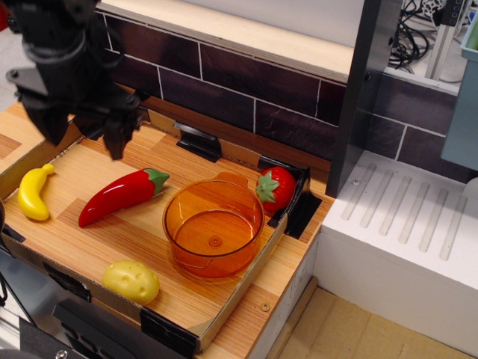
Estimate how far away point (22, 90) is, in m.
0.353
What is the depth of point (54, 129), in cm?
38.0
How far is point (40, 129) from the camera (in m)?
0.371
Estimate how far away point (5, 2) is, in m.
0.275
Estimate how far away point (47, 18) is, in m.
0.272
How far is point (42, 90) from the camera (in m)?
0.336
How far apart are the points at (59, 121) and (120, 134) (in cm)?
7.1
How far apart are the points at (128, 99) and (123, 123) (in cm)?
2.4
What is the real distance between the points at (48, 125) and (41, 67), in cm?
7.0
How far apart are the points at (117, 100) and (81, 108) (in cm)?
3.7
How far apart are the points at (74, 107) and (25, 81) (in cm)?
3.8
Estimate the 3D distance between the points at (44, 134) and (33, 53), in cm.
9.8
